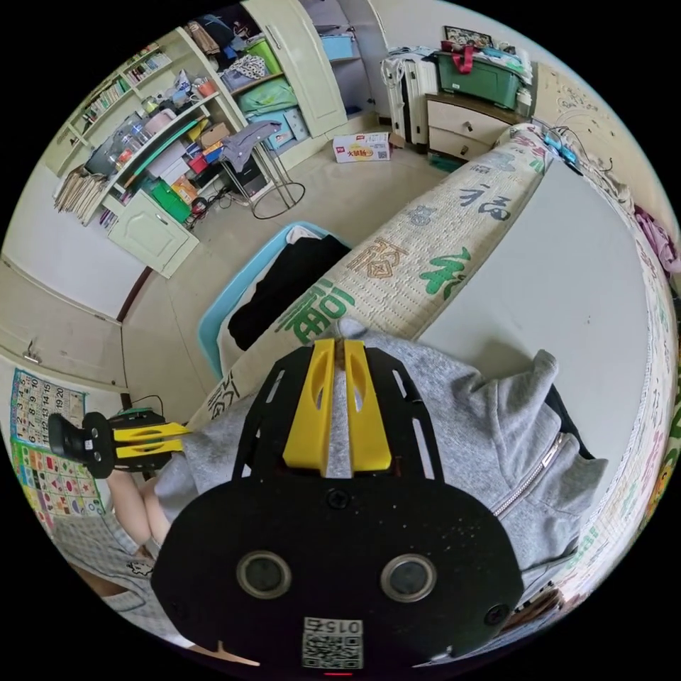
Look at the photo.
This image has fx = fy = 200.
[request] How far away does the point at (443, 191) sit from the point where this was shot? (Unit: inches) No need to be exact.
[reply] 12 inches
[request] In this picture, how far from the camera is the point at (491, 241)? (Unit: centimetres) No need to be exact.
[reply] 24 centimetres
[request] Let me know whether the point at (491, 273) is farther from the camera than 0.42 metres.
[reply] no
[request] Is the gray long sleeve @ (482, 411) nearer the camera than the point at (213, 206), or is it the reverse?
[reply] the gray long sleeve @ (482, 411)
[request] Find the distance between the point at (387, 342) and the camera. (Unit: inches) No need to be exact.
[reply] 8 inches
